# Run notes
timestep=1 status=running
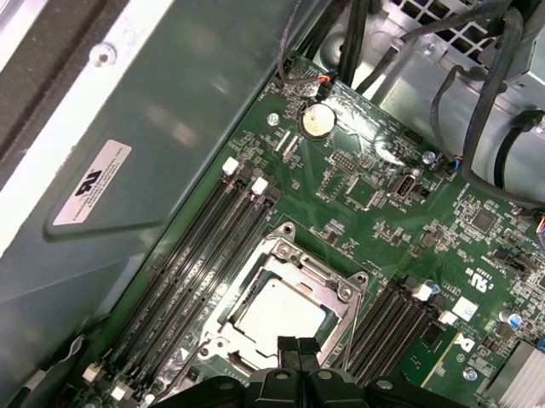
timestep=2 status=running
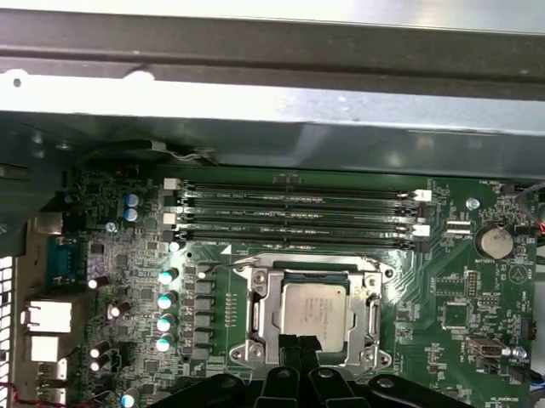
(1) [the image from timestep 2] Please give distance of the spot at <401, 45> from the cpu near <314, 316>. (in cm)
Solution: 17.2 cm
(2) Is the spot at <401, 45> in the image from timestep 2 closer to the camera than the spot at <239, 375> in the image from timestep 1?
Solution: yes
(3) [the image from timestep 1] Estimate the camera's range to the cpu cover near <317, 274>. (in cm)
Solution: 20.6 cm
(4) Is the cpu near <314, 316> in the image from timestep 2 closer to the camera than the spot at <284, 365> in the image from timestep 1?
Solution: no
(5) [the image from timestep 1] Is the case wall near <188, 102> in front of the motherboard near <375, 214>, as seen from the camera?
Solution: yes
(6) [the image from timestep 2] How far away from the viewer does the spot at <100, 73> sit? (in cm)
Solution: 6.3 cm
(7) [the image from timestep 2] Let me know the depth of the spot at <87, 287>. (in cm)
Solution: 20.8 cm
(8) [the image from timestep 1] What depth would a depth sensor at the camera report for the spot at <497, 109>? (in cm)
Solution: 22.5 cm
